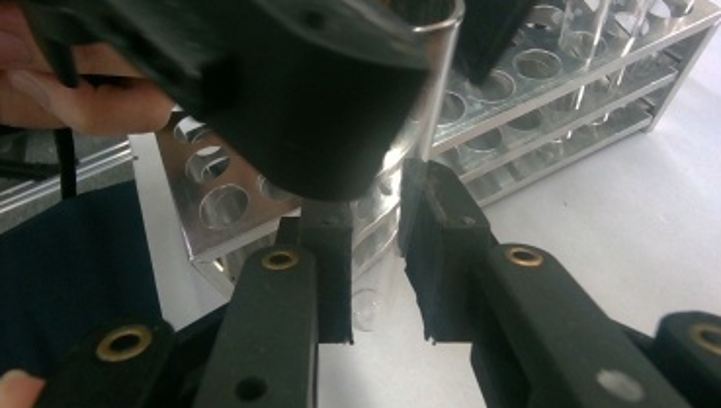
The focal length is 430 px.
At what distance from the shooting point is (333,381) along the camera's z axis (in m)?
0.186

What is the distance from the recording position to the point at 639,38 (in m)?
0.181

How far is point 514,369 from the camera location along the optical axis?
6.7 centimetres

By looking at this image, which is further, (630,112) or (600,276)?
(630,112)

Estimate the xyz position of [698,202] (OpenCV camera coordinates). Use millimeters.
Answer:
(167, -1, 215)

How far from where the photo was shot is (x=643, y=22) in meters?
0.185

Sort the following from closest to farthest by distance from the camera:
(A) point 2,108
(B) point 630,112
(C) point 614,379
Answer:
(C) point 614,379 → (A) point 2,108 → (B) point 630,112

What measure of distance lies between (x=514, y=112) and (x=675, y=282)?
11.0 centimetres

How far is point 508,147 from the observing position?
194mm

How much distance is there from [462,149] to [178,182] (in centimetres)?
12.3

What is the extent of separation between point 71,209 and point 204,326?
0.309 m

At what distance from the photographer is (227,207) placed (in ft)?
0.512

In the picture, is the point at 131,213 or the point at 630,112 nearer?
the point at 630,112

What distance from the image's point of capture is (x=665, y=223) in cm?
21.1

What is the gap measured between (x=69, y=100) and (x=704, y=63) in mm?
337

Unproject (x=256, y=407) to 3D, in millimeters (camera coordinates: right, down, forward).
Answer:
(-12, 23, 47)

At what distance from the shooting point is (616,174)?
0.752 feet

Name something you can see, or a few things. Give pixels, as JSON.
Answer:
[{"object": "tube", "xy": [393, 172]}]
